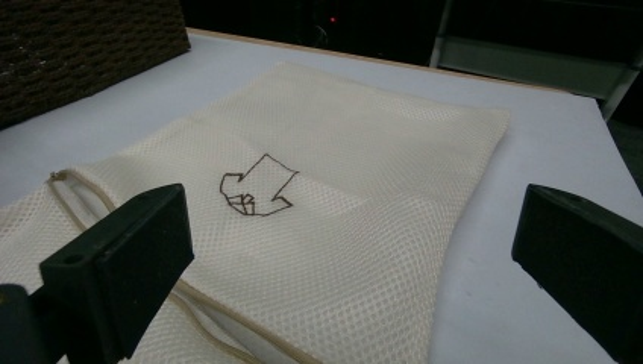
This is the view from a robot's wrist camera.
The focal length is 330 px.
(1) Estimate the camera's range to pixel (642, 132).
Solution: 150.8 cm from the camera.
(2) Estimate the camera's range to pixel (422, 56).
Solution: 167.7 cm from the camera.
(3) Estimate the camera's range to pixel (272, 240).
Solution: 21.7 cm from the camera.
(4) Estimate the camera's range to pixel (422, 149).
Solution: 29.8 cm from the camera.
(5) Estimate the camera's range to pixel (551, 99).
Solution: 39.1 cm from the camera.
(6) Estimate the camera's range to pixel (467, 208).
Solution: 24.7 cm from the camera.
